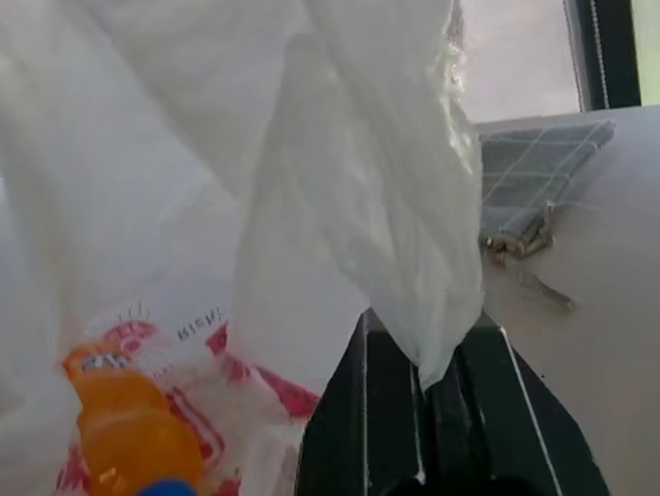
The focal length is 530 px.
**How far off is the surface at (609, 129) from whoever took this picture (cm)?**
41.6 centimetres

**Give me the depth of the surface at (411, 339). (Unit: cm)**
6.8 centimetres

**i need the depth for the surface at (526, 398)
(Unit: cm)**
6.1 centimetres

